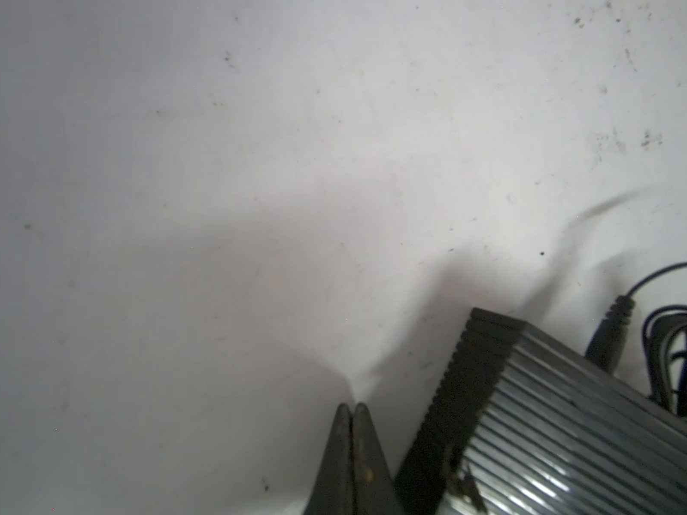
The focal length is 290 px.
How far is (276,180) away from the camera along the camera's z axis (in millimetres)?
97

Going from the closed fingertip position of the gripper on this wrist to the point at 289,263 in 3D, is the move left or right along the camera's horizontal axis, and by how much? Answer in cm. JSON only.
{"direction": "left", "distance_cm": 1.9}

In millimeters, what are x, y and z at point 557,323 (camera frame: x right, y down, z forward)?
(82, 24, 110)

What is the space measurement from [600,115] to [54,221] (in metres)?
0.200

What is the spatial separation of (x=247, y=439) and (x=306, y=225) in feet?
0.222

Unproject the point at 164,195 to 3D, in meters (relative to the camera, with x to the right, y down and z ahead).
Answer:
(-0.057, -0.019, 0.093)

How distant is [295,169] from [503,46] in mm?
93

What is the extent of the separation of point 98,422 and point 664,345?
0.189m

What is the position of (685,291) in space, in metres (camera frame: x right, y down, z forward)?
(0.145, 0.013, 0.120)

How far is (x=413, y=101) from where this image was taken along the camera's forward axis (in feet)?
0.341

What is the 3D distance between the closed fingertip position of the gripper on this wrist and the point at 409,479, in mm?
26

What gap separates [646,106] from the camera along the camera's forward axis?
12.0cm

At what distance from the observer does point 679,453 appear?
0.079 m

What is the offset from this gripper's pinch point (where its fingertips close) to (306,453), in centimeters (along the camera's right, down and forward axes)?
(-1.4, 1.2, 0.3)

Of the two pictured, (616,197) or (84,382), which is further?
(616,197)

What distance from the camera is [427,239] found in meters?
0.103

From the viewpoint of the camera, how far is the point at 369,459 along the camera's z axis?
7.0 centimetres

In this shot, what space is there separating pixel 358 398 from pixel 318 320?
0.095 ft

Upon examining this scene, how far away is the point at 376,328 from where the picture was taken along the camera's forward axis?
10.1cm

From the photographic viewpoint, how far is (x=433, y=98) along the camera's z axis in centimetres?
10.5

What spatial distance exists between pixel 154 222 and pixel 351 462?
8.6 cm

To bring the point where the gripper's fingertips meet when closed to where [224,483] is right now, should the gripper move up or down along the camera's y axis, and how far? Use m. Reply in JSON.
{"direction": "down", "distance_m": 0.018}

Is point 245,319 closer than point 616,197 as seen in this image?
Yes

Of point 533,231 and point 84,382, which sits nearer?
point 84,382

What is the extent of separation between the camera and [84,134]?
0.090 meters
